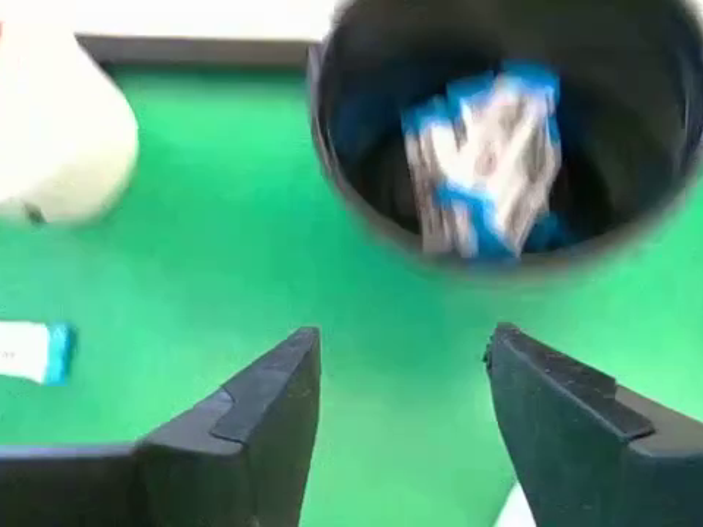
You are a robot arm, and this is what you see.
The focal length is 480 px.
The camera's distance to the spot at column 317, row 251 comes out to 0.296 metres.
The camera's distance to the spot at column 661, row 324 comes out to 0.260 metres.
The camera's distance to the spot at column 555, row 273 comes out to 0.166 metres.
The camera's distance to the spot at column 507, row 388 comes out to 0.092 metres.
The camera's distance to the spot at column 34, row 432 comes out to 0.305 metres.
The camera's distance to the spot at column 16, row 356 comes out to 0.306 metres.
